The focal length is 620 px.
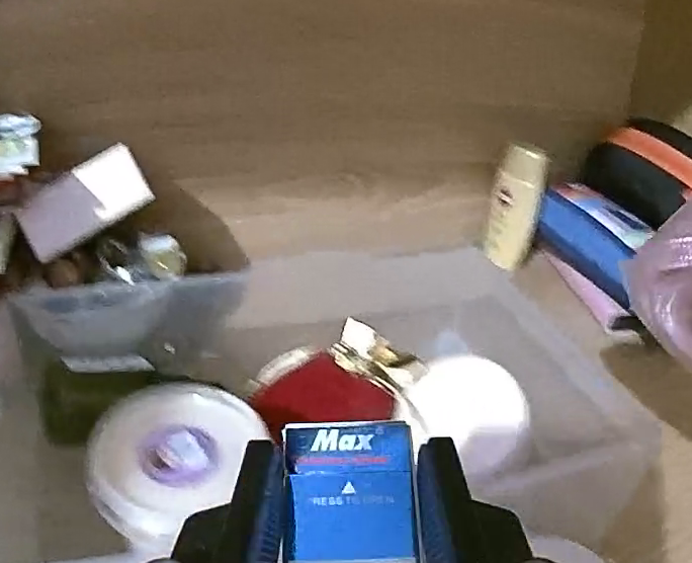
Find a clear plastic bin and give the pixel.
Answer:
(587, 393)

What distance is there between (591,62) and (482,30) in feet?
0.397

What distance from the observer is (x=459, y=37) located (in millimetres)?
431

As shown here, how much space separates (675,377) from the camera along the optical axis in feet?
1.281

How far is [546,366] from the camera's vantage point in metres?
0.287

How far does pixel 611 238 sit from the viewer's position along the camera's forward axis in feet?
1.393

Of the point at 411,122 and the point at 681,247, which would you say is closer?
the point at 681,247

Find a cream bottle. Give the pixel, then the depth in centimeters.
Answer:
[515, 207], 47.0 centimeters

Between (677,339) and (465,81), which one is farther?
(465,81)

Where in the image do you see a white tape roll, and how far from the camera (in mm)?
(167,465), 205 mm

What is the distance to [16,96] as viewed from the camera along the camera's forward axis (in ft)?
1.072

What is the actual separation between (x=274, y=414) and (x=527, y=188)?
0.886ft

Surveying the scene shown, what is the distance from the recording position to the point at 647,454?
226 mm

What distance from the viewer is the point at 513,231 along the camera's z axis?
47.9 cm

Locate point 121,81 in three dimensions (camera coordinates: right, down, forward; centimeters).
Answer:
(-13.8, -12.3, 35.2)

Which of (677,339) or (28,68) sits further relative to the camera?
(28,68)

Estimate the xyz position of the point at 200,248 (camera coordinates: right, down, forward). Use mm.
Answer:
(-102, -23, 428)

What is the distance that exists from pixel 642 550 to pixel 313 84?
0.346m

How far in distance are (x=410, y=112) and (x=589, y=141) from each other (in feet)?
0.635

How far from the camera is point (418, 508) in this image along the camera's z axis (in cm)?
11.2
